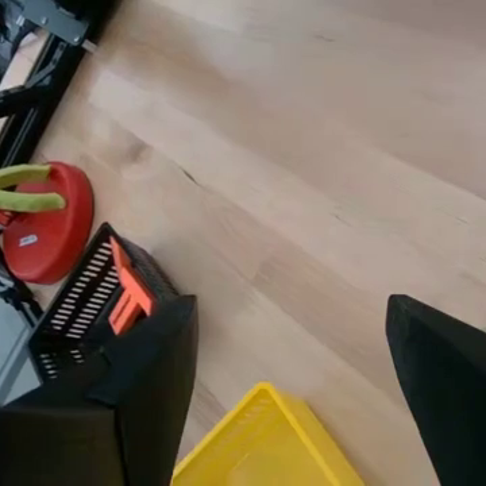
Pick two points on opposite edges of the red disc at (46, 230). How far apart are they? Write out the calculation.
True size ≈ 13.9 cm
Edges: (31, 281), (66, 165)
Size in the image = √((66 − 31)² + (281 − 165)²) = 121 px
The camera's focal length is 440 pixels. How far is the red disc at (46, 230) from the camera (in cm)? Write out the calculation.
Distance from the camera = focal length × true size ÷ size in the image = 440 × 13.9 ÷ 121 = 50.5 cm
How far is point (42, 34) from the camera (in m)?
0.627
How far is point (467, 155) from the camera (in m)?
0.290
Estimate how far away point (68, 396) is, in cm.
6.0
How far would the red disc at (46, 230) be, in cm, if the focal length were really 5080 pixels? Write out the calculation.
Distance from the camera = focal length × true size ÷ size in the image = 5080 × 13.9 ÷ 121 = 583.6 cm
